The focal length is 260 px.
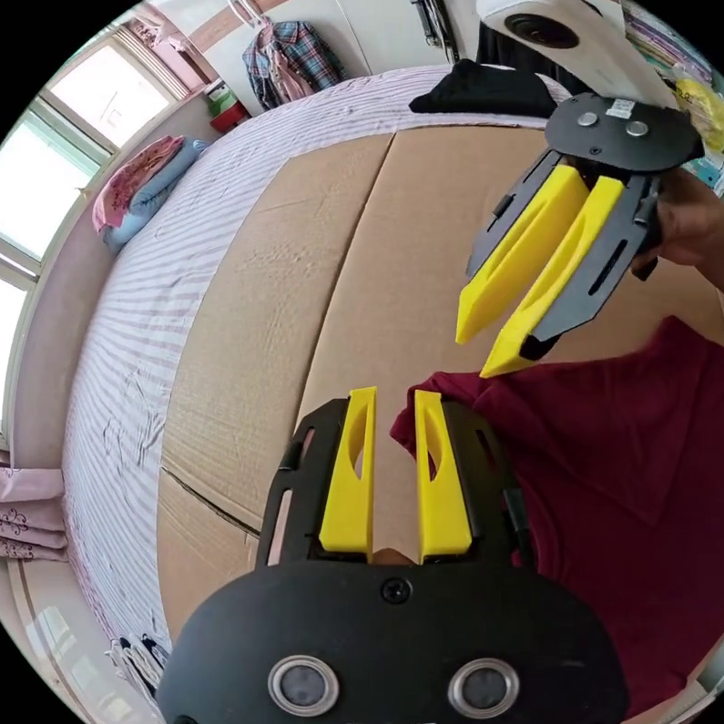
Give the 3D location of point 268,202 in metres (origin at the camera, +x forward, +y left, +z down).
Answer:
(0.469, 0.200, -0.334)

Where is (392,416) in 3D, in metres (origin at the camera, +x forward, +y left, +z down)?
(0.241, -0.030, 0.052)

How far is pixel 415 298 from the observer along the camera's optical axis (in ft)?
0.900

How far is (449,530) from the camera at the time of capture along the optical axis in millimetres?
59

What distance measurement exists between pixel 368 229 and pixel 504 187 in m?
0.204

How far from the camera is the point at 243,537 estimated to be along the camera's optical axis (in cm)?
25.9

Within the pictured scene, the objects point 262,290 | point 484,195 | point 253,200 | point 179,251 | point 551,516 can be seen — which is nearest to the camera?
point 551,516

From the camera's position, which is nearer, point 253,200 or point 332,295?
point 332,295

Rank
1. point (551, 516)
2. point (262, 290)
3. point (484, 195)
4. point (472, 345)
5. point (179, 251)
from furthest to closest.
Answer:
point (179, 251) > point (262, 290) > point (484, 195) > point (472, 345) > point (551, 516)

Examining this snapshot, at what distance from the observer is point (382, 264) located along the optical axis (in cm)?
30.6

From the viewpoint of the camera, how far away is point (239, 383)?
0.330 metres

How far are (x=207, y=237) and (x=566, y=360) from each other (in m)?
0.783

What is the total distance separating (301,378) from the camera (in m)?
0.296

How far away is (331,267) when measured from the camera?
0.335m

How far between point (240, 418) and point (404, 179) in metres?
0.423

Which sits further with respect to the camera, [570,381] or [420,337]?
[420,337]

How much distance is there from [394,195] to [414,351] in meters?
0.256

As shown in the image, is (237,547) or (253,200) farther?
(253,200)

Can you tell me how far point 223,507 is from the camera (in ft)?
0.934

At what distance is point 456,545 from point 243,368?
13.39 inches

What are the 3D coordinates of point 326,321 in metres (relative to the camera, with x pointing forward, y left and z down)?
(0.308, 0.043, -0.050)

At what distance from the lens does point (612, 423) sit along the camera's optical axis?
0.491 ft

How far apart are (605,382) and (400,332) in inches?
8.19
